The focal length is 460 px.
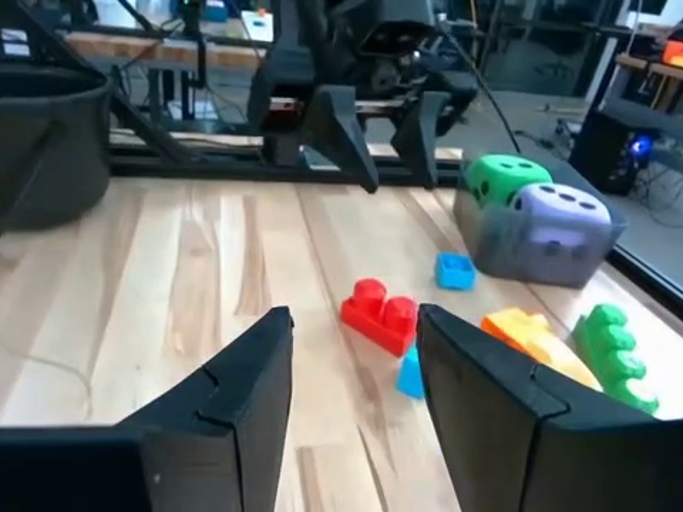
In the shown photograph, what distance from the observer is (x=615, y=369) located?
0.35 meters

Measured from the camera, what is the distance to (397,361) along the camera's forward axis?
0.37 meters

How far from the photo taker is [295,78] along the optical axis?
0.32 metres

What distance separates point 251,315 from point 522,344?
21.8 centimetres

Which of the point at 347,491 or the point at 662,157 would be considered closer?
the point at 347,491

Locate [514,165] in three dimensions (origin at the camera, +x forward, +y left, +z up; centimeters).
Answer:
(56.4, -20.7, 10.9)

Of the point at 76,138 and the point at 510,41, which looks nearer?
the point at 76,138

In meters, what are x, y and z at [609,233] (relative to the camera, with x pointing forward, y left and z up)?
(0.467, -0.264, 0.022)

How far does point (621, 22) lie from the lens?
3.68 metres

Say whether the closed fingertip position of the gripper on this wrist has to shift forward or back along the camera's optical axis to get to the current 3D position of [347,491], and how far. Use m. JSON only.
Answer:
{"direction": "forward", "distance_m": 0.164}

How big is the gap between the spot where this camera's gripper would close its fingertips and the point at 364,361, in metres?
0.26

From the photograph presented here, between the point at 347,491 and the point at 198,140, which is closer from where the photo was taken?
the point at 347,491

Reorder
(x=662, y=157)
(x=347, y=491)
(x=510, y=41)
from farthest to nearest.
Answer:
(x=510, y=41) > (x=662, y=157) > (x=347, y=491)

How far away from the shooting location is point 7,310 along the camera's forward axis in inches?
13.74

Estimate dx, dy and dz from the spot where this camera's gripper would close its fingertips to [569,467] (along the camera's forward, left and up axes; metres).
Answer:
(-0.056, -0.021, -0.007)

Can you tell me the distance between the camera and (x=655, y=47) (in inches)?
127.09

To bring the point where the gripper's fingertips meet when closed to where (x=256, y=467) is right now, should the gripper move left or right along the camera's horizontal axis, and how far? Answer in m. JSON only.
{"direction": "left", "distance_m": 0.018}

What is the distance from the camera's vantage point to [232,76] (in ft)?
4.85

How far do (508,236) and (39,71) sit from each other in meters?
0.52

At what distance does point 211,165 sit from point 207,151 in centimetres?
3.8

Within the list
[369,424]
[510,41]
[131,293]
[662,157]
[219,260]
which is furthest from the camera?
[510,41]

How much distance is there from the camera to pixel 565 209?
1.531 ft

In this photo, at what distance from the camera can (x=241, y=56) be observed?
1.44m

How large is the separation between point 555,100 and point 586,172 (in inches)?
89.17

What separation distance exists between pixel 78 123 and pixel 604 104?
368.4 centimetres

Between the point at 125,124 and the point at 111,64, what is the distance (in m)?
1.01

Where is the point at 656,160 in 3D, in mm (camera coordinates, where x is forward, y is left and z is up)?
(3145, -2089, 638)
